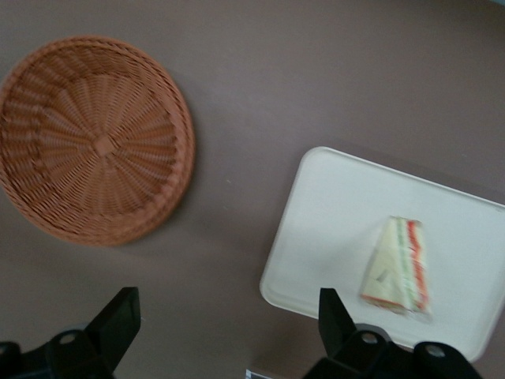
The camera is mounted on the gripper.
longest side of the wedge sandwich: 0.158 m.
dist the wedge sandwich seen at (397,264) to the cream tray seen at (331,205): 0.139 m.
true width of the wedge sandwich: 0.092 m.
